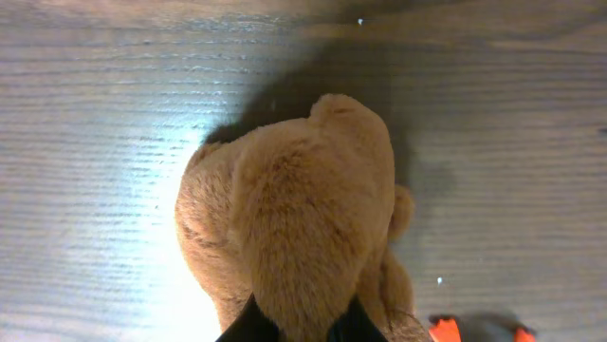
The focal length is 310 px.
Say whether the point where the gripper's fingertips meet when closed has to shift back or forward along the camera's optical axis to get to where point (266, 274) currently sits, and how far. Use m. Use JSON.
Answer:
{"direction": "back", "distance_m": 0.026}

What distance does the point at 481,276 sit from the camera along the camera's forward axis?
0.167m

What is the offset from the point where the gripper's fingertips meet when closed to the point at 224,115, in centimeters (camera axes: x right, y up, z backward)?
(-3.3, 5.8, -3.9)

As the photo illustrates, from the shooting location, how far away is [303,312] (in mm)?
64

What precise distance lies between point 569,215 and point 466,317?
0.079m

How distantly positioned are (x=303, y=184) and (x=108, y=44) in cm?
10.5

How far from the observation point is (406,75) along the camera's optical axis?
12.6 cm

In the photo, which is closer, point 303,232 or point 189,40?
point 303,232

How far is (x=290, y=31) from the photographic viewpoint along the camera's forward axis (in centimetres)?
12.0

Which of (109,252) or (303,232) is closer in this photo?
(303,232)

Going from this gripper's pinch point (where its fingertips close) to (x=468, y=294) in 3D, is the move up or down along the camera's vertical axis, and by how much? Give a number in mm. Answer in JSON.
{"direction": "down", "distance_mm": 35}

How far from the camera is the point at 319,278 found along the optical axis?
6.8 cm

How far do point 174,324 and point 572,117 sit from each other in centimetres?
23.2

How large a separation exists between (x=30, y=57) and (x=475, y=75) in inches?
7.21

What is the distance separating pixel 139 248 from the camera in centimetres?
16.3

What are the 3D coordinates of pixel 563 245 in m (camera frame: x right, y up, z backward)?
(0.136, -0.039, -0.158)

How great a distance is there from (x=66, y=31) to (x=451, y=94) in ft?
0.521

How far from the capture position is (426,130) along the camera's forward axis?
5.32 inches

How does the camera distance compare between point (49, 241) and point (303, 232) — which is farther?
point (49, 241)

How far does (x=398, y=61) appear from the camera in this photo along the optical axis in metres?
0.124

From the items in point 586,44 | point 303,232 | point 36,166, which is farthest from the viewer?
point 36,166

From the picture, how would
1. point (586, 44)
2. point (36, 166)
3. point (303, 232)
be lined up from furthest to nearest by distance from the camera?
point (36, 166)
point (586, 44)
point (303, 232)

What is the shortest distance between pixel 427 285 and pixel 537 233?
0.201 ft

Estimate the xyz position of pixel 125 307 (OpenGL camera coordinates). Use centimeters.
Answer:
(-10.4, -8.1, -18.0)

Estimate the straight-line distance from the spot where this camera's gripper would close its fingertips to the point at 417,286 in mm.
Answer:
104

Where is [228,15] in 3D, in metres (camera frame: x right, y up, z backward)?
(-0.028, 0.059, -0.118)

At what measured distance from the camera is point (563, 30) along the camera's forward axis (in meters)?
0.118
